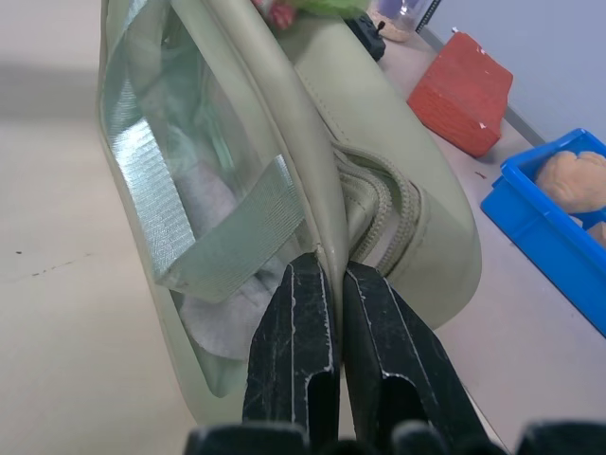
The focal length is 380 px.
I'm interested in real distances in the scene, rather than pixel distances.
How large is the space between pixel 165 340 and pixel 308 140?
0.510 feet

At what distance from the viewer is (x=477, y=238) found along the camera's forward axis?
11.3 cm

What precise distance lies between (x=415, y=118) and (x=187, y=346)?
0.507 feet

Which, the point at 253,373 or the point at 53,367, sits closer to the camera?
the point at 253,373

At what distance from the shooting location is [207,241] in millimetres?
130

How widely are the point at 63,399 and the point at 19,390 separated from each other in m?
0.02

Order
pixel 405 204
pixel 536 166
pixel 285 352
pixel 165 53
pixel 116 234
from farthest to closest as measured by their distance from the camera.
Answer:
1. pixel 536 166
2. pixel 116 234
3. pixel 165 53
4. pixel 405 204
5. pixel 285 352

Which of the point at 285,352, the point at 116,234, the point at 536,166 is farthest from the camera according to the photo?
the point at 536,166

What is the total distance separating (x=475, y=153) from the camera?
1.524ft

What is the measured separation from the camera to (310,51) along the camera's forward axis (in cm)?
15.6

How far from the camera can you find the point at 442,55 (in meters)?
0.54

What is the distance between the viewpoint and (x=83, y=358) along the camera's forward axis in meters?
0.19

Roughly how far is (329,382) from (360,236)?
4.4cm

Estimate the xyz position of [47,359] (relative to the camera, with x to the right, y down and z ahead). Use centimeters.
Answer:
(-12.2, 6.3, 18.0)

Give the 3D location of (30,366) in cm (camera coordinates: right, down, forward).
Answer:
(-12.8, 6.5, 17.6)

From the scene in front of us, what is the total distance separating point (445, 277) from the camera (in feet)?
0.35

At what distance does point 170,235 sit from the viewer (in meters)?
0.17

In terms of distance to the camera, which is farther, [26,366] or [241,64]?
[26,366]

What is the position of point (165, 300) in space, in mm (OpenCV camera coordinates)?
(-76, 40, 211)

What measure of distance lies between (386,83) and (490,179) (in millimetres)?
374

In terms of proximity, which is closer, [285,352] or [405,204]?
[285,352]

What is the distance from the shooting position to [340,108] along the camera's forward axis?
0.14 meters

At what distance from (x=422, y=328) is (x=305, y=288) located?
0.077 ft
